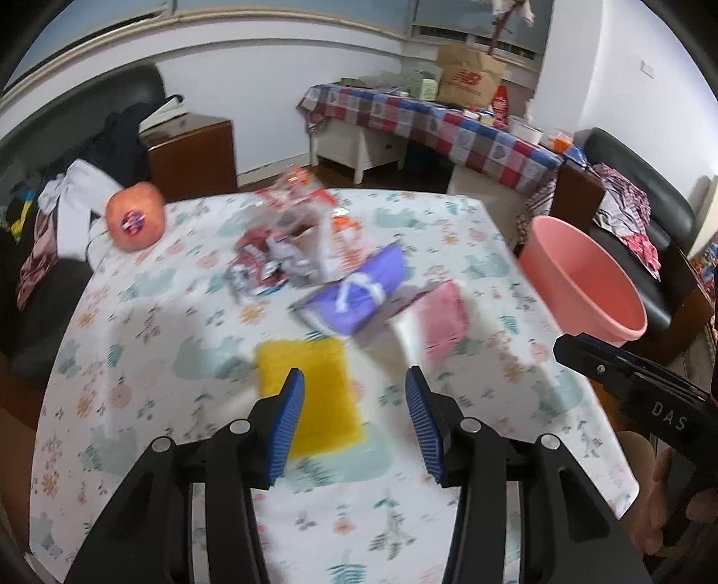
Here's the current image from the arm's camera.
point (405, 130) camera range - 104 cm
viewer distance to point (571, 192) - 69 cm
point (203, 387) vs point (449, 358) nearer camera - Point (203, 387)
sensor-to-point (342, 382) distance - 17 cm
